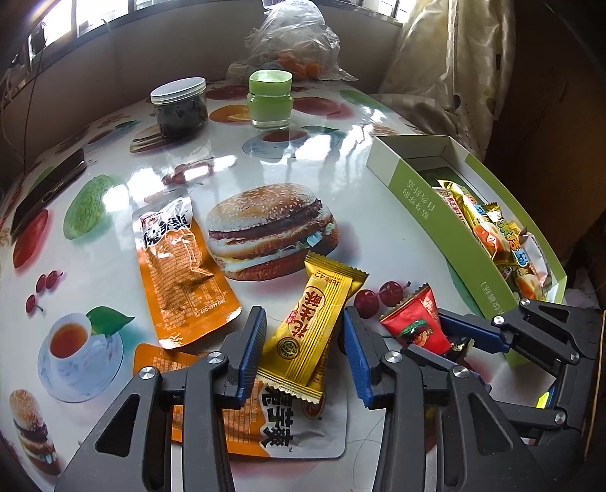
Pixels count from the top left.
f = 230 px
Query: Give a pixel on an orange pouch, and its distance along the optical axis in millimeters.
Result: (235, 423), 91 mm
Query: Find the distance between the green jar at (270, 100) and the camera.
Result: Approx. 216 mm
Query: Compute the depth difference, the surface at (484, 141) minus the surface at (428, 401).
Result: Approx. 390 mm
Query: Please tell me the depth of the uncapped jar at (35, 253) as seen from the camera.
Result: Not in this picture
Query: How far does the camera sit from the dark jar at (180, 106)?
Result: Approx. 200 mm
Query: is there a glossy table here
(Y/N)
Result: Y
Query: How much distance lies between the surface at (307, 76) and the surface at (386, 190), point to point?
Result: Approx. 337 mm
